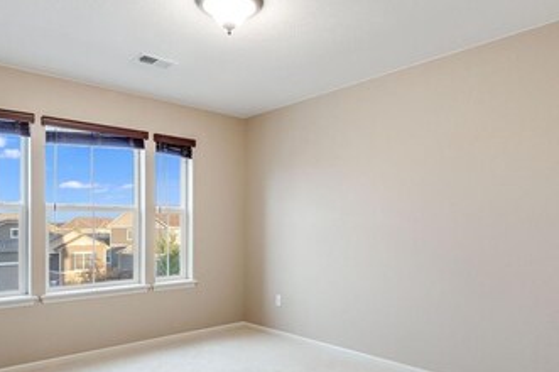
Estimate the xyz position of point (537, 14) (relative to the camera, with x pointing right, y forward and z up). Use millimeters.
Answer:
(1612, 3068, 1060)

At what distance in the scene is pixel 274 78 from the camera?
424cm

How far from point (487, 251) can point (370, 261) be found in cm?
104

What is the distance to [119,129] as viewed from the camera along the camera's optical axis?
4.44 metres

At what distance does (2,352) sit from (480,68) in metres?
4.32

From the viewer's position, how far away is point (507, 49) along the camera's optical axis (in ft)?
11.1

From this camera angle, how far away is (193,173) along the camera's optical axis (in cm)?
505

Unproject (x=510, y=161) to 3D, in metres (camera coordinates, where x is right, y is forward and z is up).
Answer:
(1.60, 3.31, 0.16)

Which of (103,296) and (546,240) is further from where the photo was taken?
(103,296)

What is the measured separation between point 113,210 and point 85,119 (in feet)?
2.95

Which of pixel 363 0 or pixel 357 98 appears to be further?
pixel 357 98

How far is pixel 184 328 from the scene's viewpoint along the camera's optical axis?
4.83 metres

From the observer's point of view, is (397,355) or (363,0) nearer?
(363,0)

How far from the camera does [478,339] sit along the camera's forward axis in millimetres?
3363

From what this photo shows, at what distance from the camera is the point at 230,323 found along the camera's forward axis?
17.4 ft

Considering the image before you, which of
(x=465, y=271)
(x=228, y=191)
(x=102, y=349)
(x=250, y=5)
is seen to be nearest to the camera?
(x=250, y=5)

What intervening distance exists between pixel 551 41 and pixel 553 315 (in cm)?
178

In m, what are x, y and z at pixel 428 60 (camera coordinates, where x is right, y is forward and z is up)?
(1.17, 3.83, 0.98)

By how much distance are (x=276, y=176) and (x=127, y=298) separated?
202cm

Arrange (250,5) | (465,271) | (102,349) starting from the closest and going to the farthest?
(250,5) < (465,271) < (102,349)

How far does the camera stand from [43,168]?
12.9 ft

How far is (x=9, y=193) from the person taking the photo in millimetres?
3822

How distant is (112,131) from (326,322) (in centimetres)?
277
